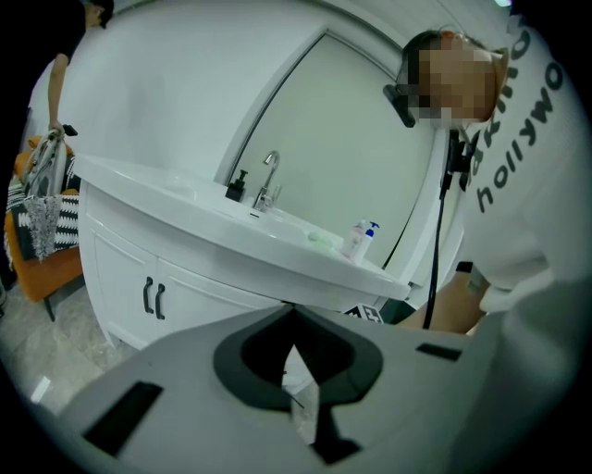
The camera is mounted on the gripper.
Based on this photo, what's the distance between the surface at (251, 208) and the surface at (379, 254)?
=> about 1.207 m
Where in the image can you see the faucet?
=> (269, 180)
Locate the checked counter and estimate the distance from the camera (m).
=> I'd need a view that shows the checked counter, and this one doesn't.
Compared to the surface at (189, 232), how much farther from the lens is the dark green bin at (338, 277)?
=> No dark green bin in view, so I can't say.
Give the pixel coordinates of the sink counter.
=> (231, 231)
